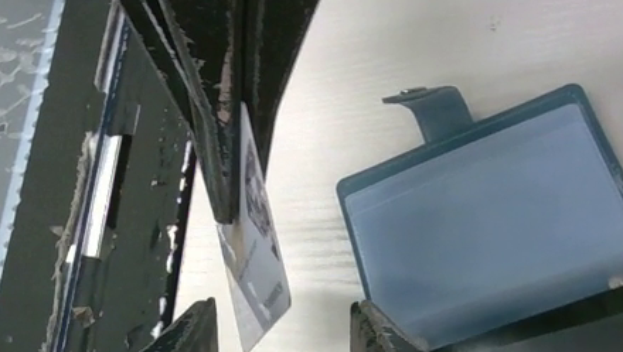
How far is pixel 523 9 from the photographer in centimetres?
26.9

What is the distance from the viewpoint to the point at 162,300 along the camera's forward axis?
0.285 meters

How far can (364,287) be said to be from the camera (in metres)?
0.241

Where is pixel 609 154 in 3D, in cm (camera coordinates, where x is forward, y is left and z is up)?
(22.4, -10.6, 0.7)

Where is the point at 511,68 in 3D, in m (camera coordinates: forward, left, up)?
(0.261, -0.082, 0.043)

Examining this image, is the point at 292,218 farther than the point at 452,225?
Yes

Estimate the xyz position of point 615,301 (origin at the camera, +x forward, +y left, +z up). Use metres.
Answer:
(0.199, -0.099, -0.041)

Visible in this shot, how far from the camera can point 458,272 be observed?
0.744 feet

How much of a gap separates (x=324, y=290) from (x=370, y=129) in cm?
7.5

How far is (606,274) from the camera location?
0.206 m

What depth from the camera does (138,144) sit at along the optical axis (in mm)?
330

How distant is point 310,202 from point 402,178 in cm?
4.6

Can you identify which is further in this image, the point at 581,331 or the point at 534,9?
the point at 534,9

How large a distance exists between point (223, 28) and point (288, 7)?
0.015 metres

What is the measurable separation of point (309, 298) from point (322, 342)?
0.020 meters

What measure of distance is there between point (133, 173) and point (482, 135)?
17.9 centimetres

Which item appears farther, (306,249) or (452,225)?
(306,249)

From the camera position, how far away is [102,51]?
0.361 meters

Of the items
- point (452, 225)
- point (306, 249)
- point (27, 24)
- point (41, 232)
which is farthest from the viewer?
point (27, 24)

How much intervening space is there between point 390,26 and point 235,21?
0.167 meters

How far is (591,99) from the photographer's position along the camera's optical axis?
243 mm

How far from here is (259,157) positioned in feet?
0.546

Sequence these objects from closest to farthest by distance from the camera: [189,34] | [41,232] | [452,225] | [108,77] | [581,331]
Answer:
[189,34] < [581,331] < [452,225] < [41,232] < [108,77]
